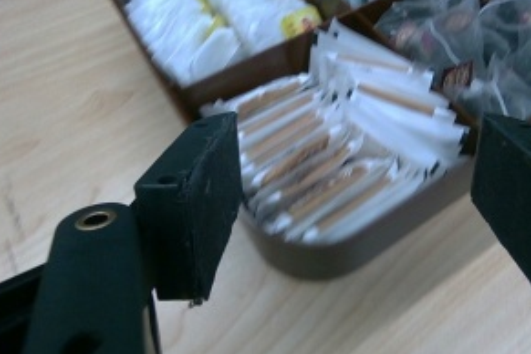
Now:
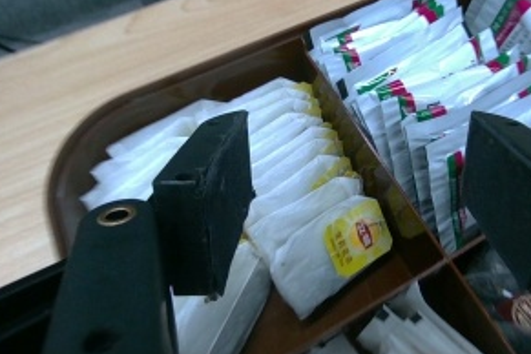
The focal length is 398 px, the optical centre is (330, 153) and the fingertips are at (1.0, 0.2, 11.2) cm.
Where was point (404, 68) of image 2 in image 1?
out of view
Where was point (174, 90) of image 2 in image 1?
out of view
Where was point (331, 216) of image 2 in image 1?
[285, 13]
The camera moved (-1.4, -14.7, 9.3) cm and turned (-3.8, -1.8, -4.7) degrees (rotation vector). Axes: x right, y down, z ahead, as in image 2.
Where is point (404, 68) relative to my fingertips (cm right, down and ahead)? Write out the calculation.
Same point in image 1: out of view, so can't triangulate
Estimated depth ≈ 19.4 cm
Right of the camera = (x − centre x) × depth ÷ focal length = (404 − 330) × 19.4 ÷ 398 = 3.6 cm
Down from the camera = (y − centre y) × depth ÷ focal length = (68 − 153) × 19.4 ÷ 398 = -4.1 cm
From the fingertips = (right, down, depth) − fingertips = (3.6, -4.1, 19.4) − (1.0, 0.2, 11.2) = (2.6, -4.3, 8.2) cm
If I closed now, would that point be between the fingertips? no
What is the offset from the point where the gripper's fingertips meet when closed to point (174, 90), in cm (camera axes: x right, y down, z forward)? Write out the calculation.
Same point in image 1: out of view, so can't triangulate
Estimated depth ≈ 18.5 cm
Right of the camera = (x − centre x) × depth ÷ focal length = (174 − 330) × 18.5 ÷ 398 = -7.3 cm
Down from the camera = (y − centre y) × depth ÷ focal length = (90 − 153) × 18.5 ÷ 398 = -2.9 cm
From the fingertips = (right, down, depth) − fingertips = (-7.3, -2.9, 18.5) − (1.0, 0.2, 11.2) = (-8.3, -3.1, 7.3) cm
If I closed now, would that point be between the fingertips? no
